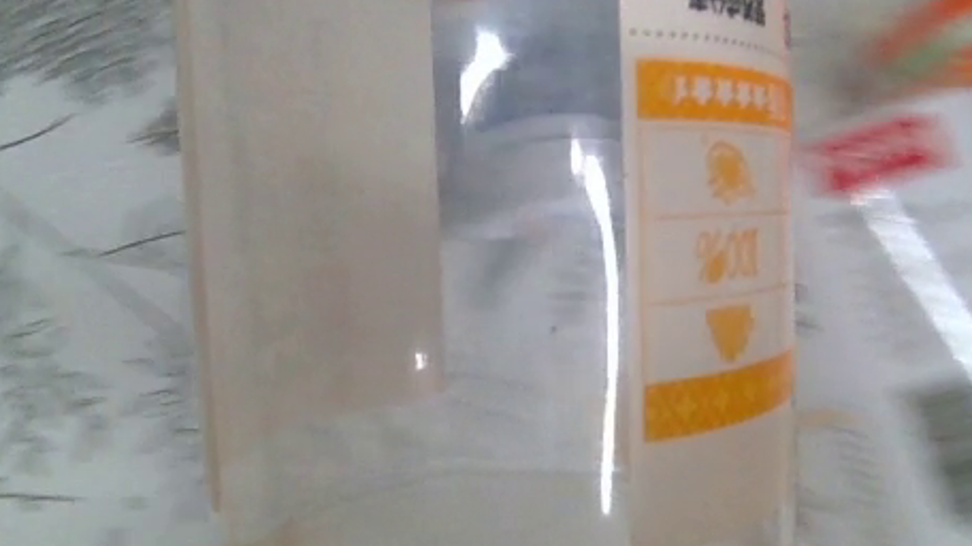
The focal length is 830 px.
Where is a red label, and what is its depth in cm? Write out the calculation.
Position in the image: (902, 148)
Opposite edges: (821, 173), (939, 136)
Apparent size = sqrt((939 - 821)**2 + (173 - 136)**2) = 124 px
True size ~ 2.2 cm
Distance from the camera = focal length * true size / apparent size = 830 * 2.2 / 124 = 14.7 cm
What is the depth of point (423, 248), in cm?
7.6
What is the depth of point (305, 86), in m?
0.07
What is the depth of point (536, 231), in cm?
7.4
